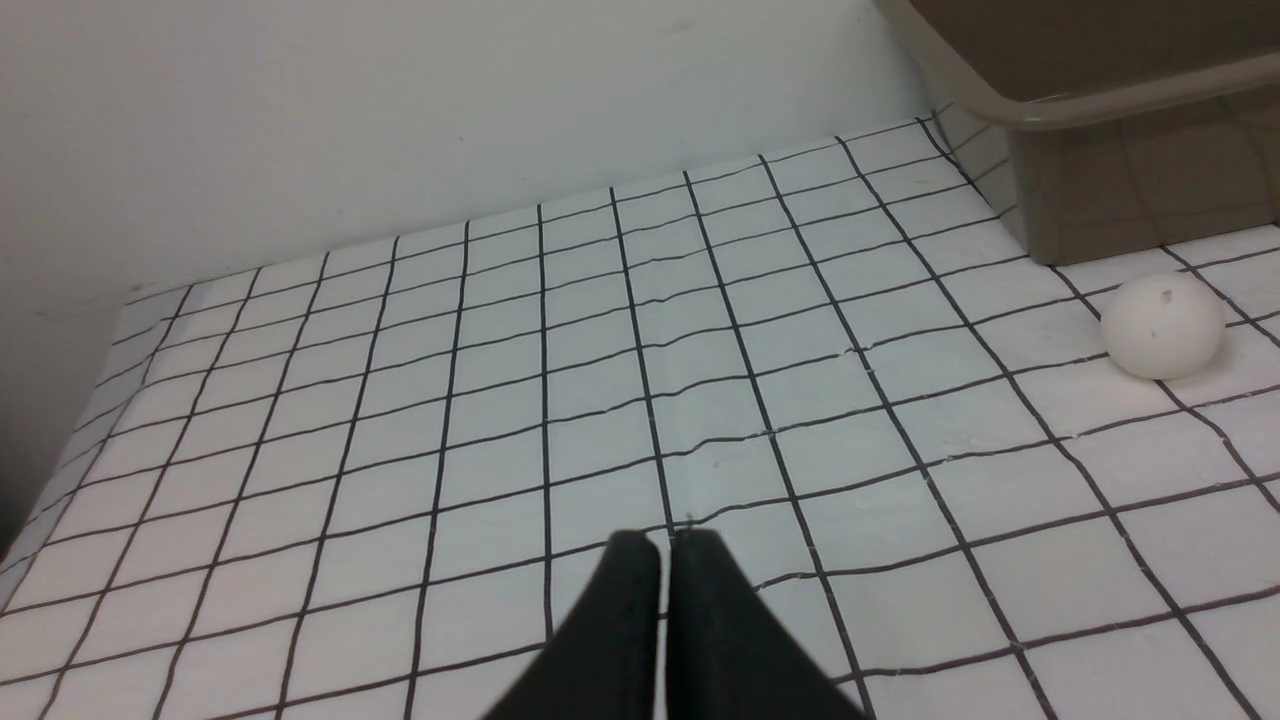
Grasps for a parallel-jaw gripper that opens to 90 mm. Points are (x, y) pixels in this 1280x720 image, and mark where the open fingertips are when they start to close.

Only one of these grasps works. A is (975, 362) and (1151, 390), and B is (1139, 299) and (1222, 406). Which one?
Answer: B

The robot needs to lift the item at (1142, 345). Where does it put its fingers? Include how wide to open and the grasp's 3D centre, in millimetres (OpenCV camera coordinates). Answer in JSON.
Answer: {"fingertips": [[1069, 339], [1253, 359]], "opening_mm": 63, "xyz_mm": [198, -9, 350]}

